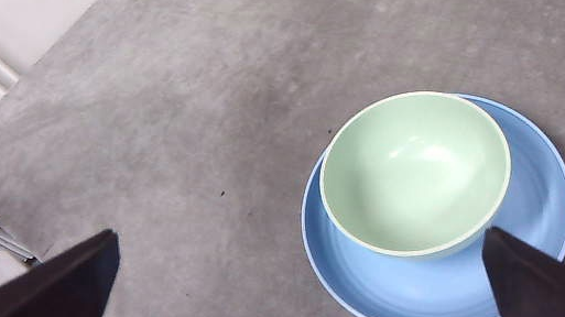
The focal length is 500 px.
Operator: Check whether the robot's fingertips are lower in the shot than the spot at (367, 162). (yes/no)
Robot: yes
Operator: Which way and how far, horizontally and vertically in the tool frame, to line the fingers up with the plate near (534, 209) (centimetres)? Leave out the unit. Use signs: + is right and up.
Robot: (+16.9, -11.6)
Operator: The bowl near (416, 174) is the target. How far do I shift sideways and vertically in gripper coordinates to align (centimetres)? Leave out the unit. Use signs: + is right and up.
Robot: (+9.5, -11.4)
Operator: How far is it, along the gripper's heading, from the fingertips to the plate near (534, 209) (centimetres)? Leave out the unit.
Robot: 21.0
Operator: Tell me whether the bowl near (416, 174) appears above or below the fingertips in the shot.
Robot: above
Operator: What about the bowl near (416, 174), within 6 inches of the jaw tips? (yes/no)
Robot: no
